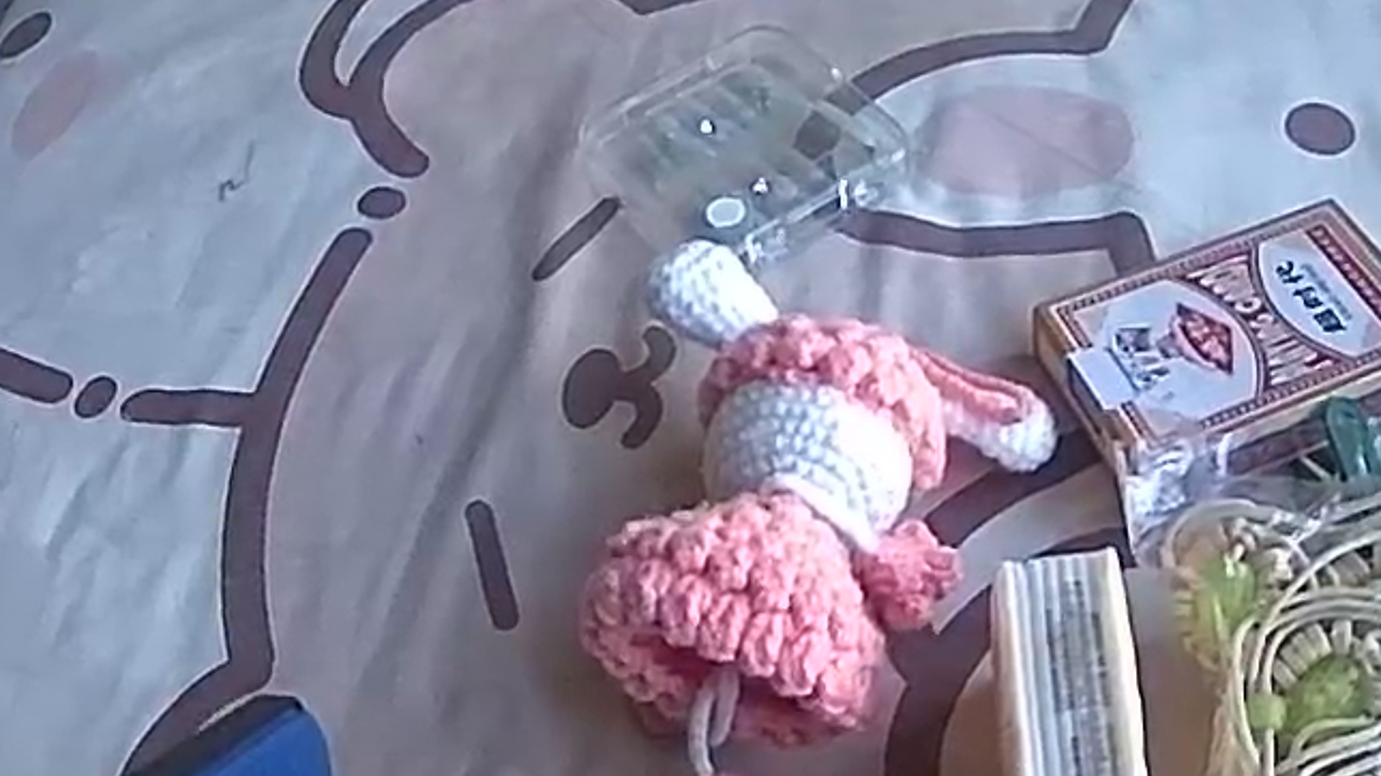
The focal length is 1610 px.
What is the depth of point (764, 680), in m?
0.30
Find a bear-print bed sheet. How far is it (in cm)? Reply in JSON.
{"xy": [434, 151], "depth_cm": 46.0}
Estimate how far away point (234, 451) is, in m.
0.40
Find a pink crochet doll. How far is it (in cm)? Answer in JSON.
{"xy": [788, 515], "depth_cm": 32.5}
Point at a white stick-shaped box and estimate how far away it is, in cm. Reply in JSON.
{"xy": [1077, 762], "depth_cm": 28.4}
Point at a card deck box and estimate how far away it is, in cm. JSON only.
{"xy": [1249, 333], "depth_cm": 37.8}
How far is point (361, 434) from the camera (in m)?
0.40
